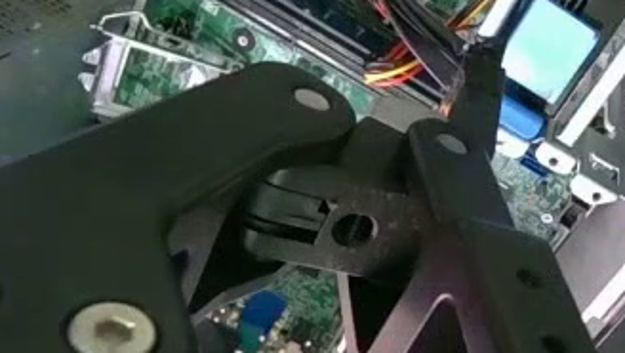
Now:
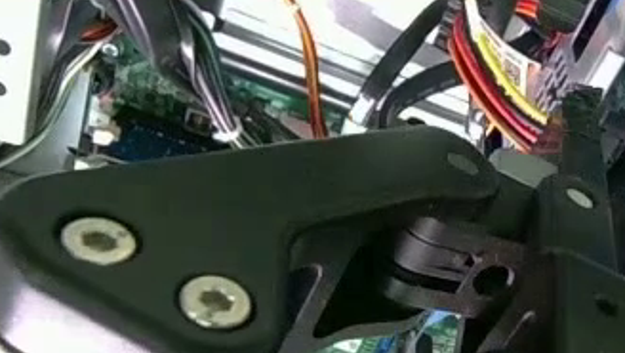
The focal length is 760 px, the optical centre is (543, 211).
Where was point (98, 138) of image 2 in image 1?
out of view
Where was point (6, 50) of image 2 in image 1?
out of view
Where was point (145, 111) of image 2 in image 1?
out of view
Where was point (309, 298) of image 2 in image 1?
on the gripper
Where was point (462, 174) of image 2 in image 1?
on the gripper
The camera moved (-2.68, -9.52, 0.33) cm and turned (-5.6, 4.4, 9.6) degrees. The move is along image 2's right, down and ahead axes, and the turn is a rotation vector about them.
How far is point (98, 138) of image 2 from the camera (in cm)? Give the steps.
In image 1: out of view, so can't triangulate
Estimated depth ≈ 30.2 cm
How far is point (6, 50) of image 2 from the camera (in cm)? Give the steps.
In image 1: out of view, so can't triangulate
Estimated depth ≈ 15.3 cm
